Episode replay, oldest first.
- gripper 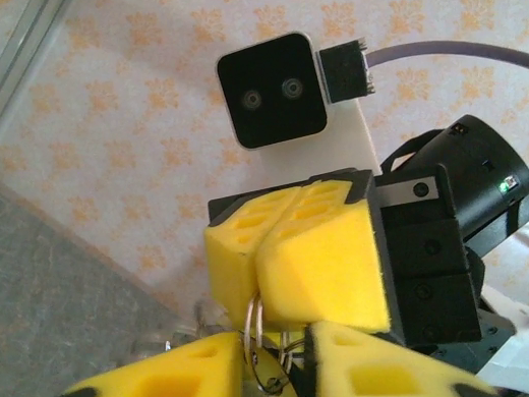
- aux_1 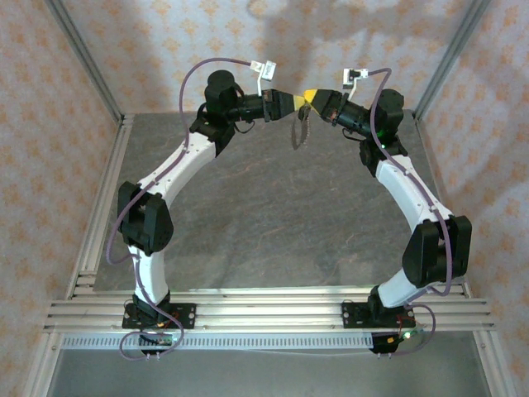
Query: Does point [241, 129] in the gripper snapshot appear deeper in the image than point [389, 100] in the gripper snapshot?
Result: No.
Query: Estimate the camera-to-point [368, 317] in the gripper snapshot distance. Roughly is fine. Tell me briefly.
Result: Its depth is about 97 millimeters.
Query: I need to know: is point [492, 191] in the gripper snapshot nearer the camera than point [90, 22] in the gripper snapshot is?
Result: Yes.
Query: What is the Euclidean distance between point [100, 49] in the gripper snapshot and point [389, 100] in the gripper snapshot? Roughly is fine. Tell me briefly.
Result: I get 440 millimeters.
